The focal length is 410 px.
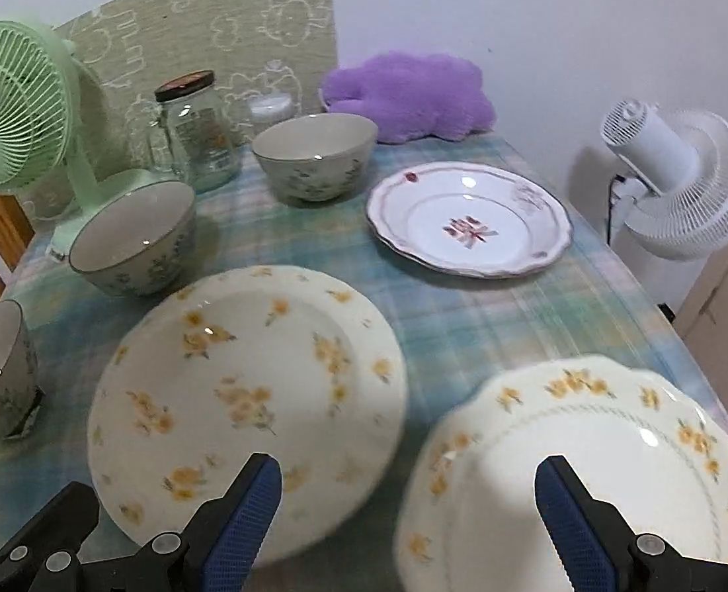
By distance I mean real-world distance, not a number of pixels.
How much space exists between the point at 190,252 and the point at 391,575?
0.948 ft

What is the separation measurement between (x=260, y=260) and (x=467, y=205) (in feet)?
0.662

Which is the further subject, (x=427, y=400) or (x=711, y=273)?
(x=711, y=273)

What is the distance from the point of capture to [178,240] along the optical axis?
29.6 centimetres

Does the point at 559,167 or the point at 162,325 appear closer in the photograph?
the point at 162,325

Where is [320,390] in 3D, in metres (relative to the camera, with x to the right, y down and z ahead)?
(-0.027, 0.057, 0.244)

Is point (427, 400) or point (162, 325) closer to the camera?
point (427, 400)

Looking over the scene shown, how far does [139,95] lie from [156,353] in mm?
430

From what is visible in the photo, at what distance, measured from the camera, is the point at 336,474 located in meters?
0.182

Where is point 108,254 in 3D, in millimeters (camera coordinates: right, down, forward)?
(-238, -46, 325)

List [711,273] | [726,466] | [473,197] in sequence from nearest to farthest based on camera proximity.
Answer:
[726,466]
[473,197]
[711,273]

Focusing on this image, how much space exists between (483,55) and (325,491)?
61.3 cm

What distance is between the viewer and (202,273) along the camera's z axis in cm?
35.1

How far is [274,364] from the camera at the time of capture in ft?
0.863

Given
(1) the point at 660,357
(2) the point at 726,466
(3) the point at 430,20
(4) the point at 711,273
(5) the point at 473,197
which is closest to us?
(2) the point at 726,466

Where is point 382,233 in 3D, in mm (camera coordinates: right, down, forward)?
(14, -49, 315)

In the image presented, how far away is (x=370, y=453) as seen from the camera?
18.9 cm

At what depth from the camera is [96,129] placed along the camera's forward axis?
1.559 ft

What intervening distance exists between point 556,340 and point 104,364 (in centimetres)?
35.6

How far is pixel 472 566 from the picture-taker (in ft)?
0.532

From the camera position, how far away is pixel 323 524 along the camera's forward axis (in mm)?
164

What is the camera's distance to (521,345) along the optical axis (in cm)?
26.9

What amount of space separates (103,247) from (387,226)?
0.261 m
